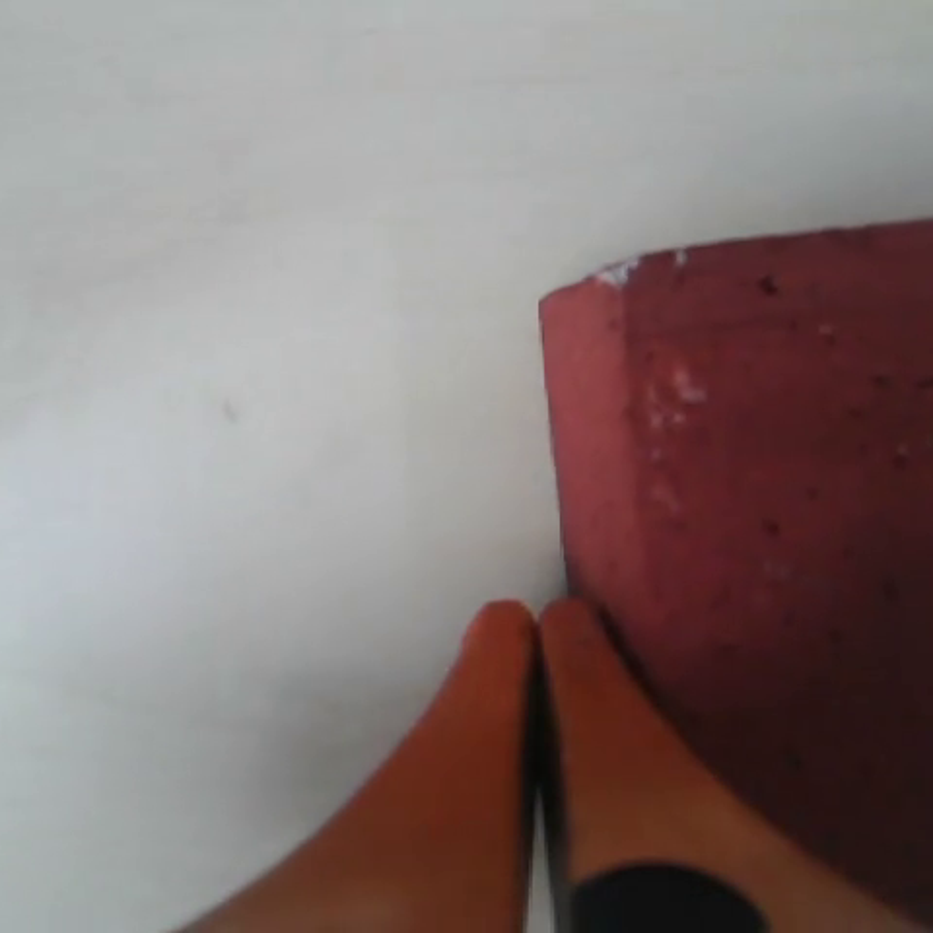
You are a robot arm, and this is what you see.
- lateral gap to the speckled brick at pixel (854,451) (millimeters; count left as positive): -32
